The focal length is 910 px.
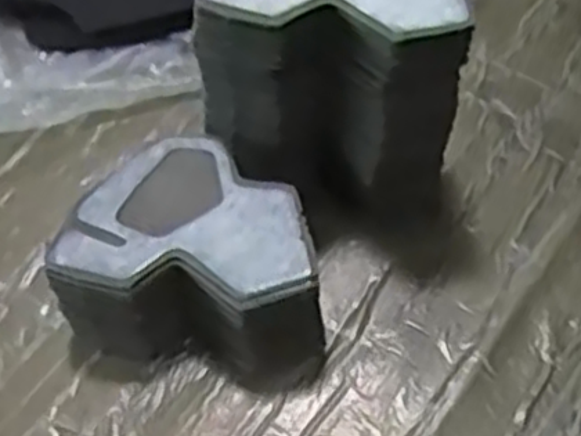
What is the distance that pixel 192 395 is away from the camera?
1.514ft

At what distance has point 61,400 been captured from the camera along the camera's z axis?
1.521 ft

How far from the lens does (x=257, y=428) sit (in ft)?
1.47

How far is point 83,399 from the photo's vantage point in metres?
0.46

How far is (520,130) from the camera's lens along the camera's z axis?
0.54 metres

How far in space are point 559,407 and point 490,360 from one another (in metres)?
0.04

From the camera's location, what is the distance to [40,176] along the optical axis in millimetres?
546

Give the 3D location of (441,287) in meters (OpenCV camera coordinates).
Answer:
(0.082, 0.038, 0.488)

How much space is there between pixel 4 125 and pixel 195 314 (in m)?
0.19

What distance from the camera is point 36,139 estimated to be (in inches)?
22.04

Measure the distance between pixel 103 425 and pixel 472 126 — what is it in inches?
10.66

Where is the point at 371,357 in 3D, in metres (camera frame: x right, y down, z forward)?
(0.042, 0.072, 0.465)

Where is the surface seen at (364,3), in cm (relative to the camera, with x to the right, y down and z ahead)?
(3.5, -9.8, 42.3)

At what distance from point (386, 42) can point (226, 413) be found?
0.20 metres

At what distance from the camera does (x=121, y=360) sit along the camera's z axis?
1.562 feet

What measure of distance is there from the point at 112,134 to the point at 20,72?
77 millimetres

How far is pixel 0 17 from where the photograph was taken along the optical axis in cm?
60.7
